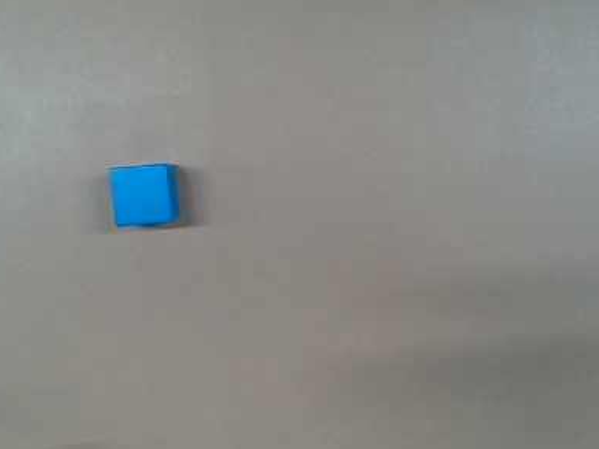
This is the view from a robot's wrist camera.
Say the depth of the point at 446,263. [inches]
roughly 22.4 in
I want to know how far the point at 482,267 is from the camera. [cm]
roughly 57.1 cm
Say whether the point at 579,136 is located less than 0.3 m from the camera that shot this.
no
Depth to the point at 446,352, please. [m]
roughly 0.577 m
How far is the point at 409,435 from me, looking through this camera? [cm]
roughly 58.4 cm
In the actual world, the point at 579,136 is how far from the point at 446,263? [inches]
roughly 6.5 in
